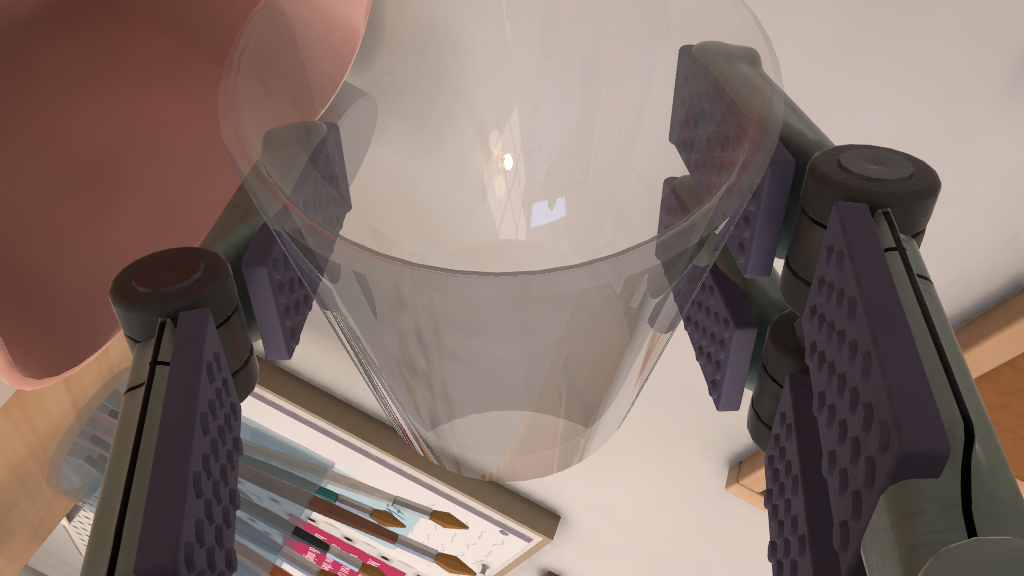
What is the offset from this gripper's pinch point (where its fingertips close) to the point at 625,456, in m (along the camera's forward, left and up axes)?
(0.328, -0.072, -0.120)

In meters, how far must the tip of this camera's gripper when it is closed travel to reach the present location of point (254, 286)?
0.047

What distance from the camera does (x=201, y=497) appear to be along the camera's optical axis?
7.1 cm

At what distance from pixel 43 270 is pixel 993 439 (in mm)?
181

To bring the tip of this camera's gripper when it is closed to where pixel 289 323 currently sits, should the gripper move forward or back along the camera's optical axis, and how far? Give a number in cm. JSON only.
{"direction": "back", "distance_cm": 2.2}

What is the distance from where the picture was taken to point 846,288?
0.074 m

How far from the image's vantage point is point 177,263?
96mm

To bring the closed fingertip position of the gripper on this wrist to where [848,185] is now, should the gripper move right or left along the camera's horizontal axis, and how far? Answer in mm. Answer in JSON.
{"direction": "right", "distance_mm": 40}

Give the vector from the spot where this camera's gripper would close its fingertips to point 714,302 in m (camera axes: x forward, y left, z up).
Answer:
(-0.013, -0.033, -0.017)

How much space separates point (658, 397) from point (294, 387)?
277 millimetres

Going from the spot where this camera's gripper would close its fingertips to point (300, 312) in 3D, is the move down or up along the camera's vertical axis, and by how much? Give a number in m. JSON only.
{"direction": "down", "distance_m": 0.019}

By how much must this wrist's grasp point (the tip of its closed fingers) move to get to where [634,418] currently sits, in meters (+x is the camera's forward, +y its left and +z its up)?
(0.294, -0.071, -0.090)

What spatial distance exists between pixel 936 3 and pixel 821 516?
193mm

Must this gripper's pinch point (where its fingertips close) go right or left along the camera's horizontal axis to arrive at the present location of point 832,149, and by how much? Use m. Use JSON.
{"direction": "right", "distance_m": 0.041}

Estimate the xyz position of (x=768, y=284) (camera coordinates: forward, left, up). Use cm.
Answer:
(11.5, -4.0, 0.1)

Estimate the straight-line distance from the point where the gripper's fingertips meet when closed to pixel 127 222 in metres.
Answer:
0.106

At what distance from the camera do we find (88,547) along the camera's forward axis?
0.068 meters

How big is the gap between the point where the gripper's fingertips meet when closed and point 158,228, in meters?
0.103

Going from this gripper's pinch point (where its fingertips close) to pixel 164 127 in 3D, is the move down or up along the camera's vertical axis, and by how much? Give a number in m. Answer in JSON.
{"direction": "up", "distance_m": 0.028}

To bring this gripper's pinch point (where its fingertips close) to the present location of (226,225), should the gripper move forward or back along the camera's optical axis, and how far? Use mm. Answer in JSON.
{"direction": "back", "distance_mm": 23}
